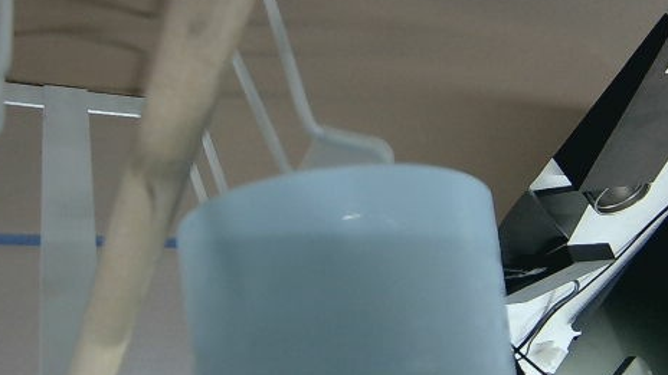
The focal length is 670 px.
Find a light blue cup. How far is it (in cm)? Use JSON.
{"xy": [346, 286], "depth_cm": 11.6}
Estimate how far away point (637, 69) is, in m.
0.491
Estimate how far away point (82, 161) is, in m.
0.291
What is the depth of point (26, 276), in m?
0.413
